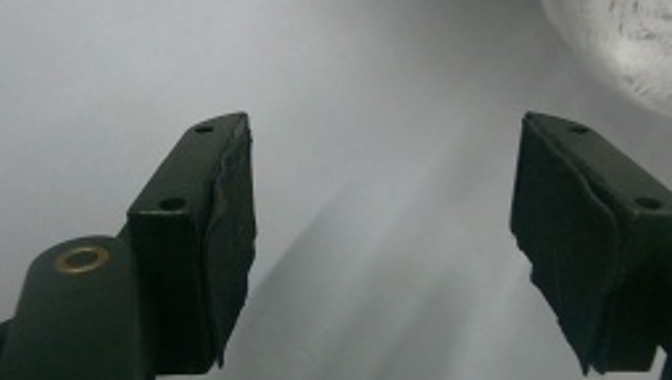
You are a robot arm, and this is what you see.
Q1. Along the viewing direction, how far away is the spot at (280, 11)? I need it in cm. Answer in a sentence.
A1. The depth is 15.4 cm.

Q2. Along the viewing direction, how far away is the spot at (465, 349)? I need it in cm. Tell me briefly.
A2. Around 11.3 cm.

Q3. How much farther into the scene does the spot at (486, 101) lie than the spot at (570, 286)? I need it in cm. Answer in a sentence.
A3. It's 5.8 cm deeper.

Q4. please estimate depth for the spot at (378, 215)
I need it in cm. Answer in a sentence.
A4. It's roughly 12.6 cm from the lens.

